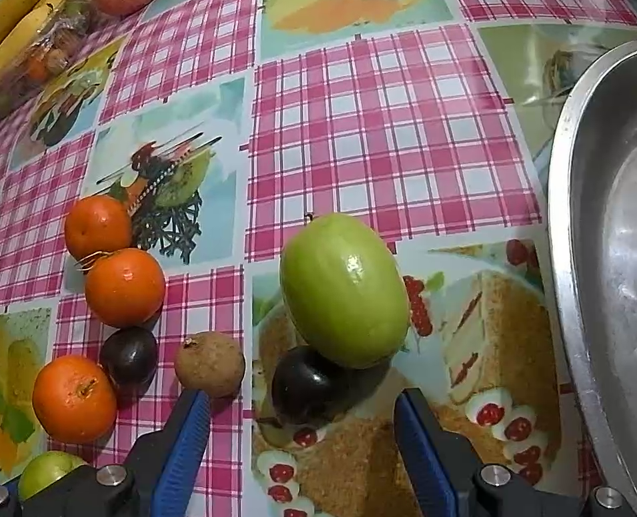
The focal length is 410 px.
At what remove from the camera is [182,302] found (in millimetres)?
172

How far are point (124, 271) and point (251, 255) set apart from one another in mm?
53

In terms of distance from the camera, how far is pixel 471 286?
5.47 inches

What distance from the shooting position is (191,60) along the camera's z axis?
0.777 feet

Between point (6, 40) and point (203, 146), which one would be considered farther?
point (6, 40)

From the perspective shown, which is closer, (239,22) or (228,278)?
(228,278)

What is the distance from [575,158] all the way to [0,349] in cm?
31.8

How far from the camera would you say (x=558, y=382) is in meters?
0.118

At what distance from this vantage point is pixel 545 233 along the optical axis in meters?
0.137

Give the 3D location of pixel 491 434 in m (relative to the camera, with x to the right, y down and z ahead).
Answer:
(0.058, 0.057, 0.118)

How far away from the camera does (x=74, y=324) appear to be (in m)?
0.188

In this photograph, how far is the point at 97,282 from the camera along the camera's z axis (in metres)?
0.150

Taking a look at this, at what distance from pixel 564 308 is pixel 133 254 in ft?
0.517

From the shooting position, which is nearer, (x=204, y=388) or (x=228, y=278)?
(x=204, y=388)

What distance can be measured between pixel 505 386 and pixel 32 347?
0.241m

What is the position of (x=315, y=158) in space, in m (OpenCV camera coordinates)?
(-0.001, -0.044, 0.178)

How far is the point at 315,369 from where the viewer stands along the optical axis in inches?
5.00

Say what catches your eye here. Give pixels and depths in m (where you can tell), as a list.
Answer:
- clear box (65, 45)
- brown fruit (209, 364): 0.134 m
- steel pan (600, 367): 0.097 m
